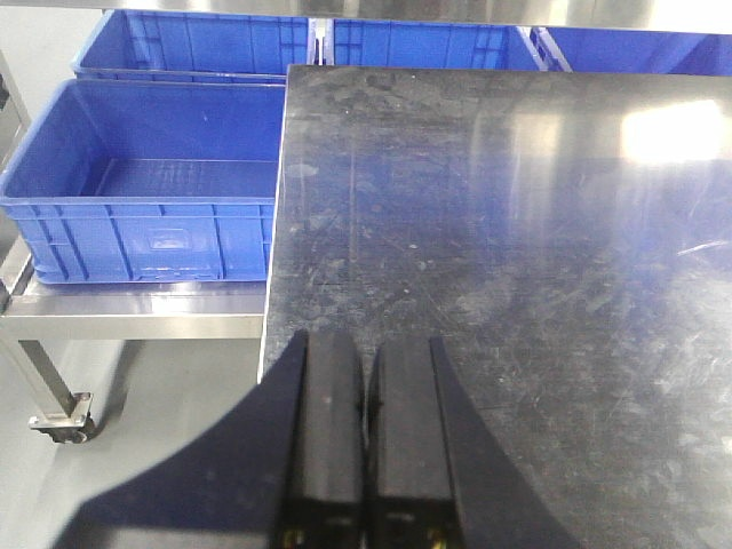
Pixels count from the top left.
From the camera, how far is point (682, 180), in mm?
448 millimetres.

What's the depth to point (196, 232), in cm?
80.7 centimetres.

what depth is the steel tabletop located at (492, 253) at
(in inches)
15.0 inches.

